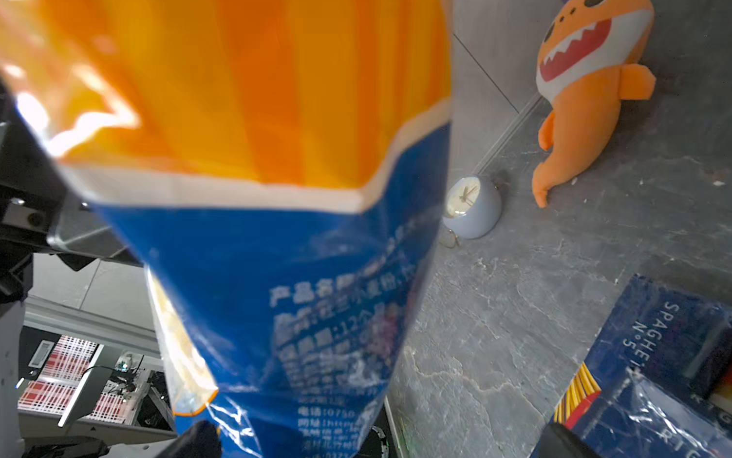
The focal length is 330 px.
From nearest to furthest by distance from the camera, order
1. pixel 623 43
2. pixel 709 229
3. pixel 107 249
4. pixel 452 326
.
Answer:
1. pixel 107 249
2. pixel 709 229
3. pixel 623 43
4. pixel 452 326

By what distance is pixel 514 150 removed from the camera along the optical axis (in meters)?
0.498

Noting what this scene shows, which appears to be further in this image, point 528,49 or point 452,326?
point 528,49

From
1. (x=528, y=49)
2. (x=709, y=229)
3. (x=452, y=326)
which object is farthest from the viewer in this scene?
(x=528, y=49)

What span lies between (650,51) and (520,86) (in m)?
0.195

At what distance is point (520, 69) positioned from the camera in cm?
55.0

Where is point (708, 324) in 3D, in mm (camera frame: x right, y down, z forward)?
(249, 65, 222)

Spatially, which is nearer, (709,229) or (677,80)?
(709,229)

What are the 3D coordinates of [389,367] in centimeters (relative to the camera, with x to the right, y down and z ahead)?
(0.8, 4.3, 10.5)

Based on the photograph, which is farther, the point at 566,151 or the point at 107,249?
the point at 566,151

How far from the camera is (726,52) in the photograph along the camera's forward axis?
319mm

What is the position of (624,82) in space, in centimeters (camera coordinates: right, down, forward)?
(27.5, -14.5, 34.4)

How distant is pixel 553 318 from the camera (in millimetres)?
342

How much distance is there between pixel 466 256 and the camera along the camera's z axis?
1.591 feet

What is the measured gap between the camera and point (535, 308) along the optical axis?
36.4cm

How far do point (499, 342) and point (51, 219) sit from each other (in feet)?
1.318

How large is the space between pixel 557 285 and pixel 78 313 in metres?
0.769

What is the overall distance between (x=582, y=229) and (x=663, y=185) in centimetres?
7.9

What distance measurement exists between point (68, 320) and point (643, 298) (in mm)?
822

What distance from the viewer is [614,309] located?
27.0cm

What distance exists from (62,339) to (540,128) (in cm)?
97.4

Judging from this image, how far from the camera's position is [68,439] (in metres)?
0.358

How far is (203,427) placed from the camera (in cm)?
8.7
